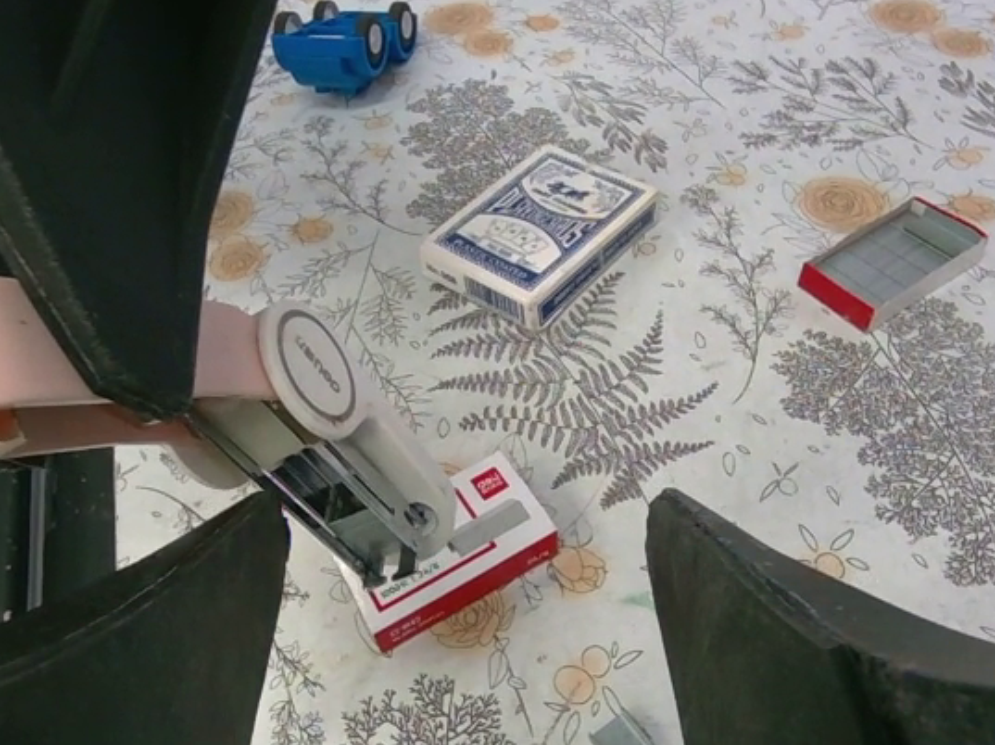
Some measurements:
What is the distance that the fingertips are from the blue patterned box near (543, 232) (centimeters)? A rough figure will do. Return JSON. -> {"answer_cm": 22}
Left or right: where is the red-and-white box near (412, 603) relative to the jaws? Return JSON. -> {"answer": "left"}
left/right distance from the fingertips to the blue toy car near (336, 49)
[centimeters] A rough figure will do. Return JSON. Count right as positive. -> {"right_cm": -7}
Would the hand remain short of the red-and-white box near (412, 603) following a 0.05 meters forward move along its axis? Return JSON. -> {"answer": false}
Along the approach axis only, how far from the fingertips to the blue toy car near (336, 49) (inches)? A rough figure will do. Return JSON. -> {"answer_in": 13}
